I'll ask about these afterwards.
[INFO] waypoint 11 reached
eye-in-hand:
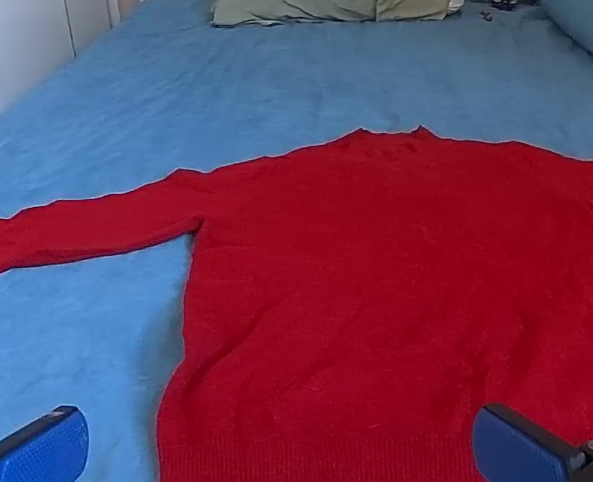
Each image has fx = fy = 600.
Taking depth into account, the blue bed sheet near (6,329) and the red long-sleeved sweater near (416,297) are 36.2 cm apart.
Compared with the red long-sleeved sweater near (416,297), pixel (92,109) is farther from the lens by 46.1 cm.
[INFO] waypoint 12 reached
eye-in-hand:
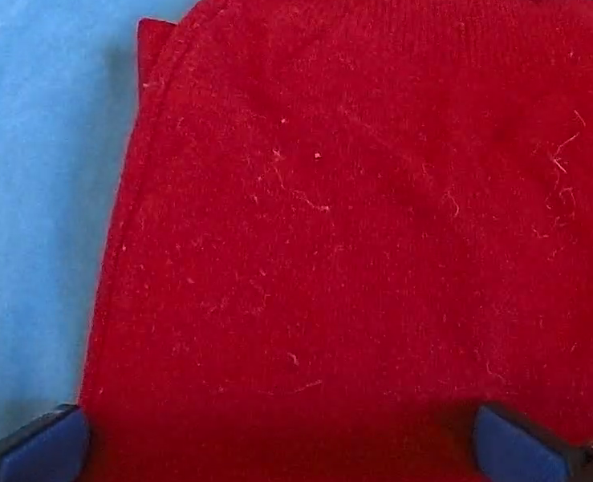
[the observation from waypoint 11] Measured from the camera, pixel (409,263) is 53.9 cm away.
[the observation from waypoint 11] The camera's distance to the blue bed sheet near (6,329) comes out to 48.9 cm.
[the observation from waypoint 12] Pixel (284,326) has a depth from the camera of 14.5 cm.
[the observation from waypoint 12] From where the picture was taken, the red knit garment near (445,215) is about 16.7 cm away.
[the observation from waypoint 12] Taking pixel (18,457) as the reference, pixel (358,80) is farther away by 10.3 cm.
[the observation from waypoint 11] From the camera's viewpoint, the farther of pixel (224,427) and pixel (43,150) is pixel (43,150).
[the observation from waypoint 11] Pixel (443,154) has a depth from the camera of 72.7 cm.
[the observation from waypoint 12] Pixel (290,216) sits 16.4 cm from the camera.
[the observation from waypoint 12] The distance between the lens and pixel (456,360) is 14.4 cm.
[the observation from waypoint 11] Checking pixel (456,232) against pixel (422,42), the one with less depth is pixel (456,232).
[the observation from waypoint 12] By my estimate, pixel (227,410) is 13.4 cm from the camera.
